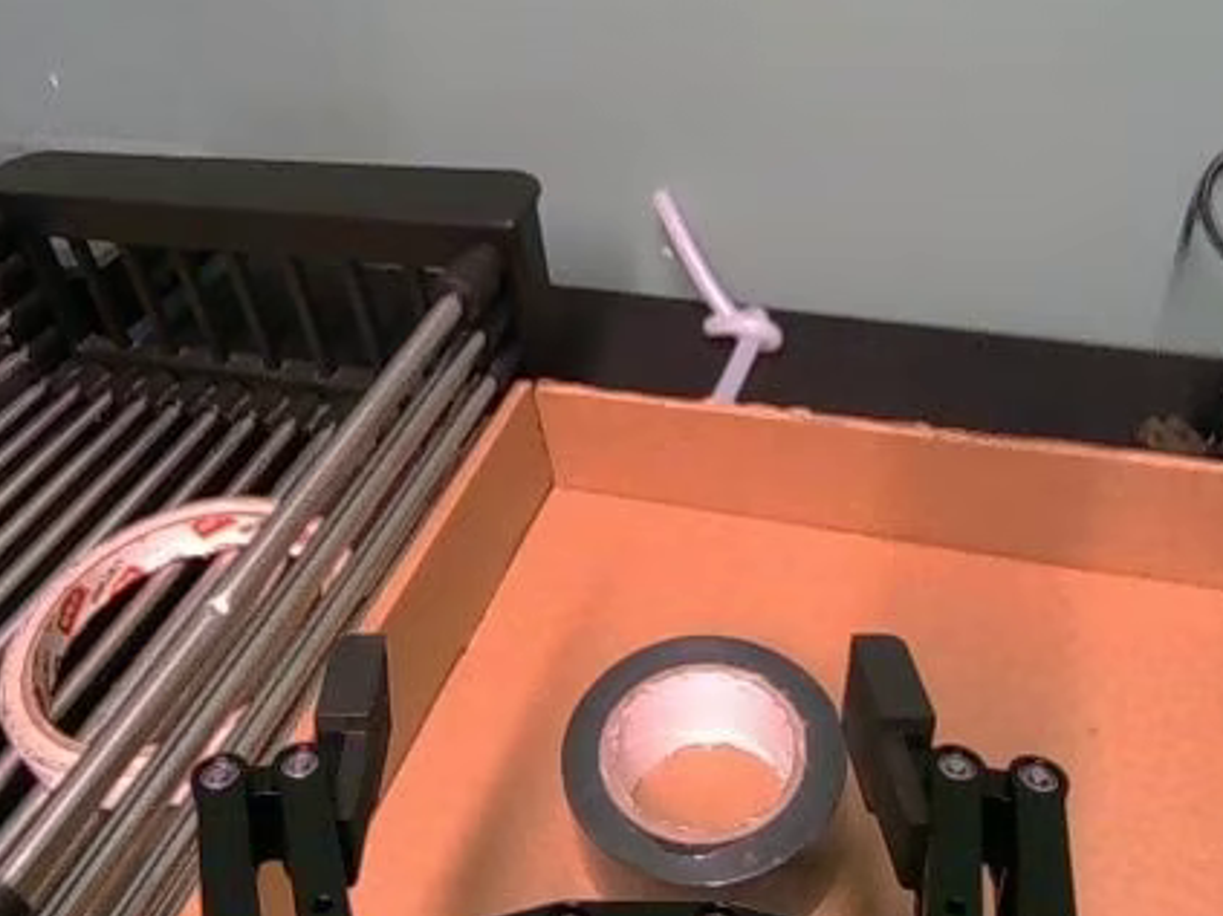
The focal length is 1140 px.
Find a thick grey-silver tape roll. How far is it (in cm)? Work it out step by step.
Position in the image: (704, 694)
Edges: (568, 732), (839, 792)
Apparent size = sqrt((839 - 568)^2 + (792 - 732)^2) = 278 px
Actual size: about 5.8 cm
Depth = focal length * actual size / apparent size = 1140 * 5.8 / 278 = 23.8 cm
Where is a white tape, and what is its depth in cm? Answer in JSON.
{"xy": [209, 527], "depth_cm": 32.5}
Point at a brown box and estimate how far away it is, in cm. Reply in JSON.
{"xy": [1129, 616], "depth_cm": 27.8}
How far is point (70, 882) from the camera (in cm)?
19.2
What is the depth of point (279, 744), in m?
0.24
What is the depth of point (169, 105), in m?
0.49
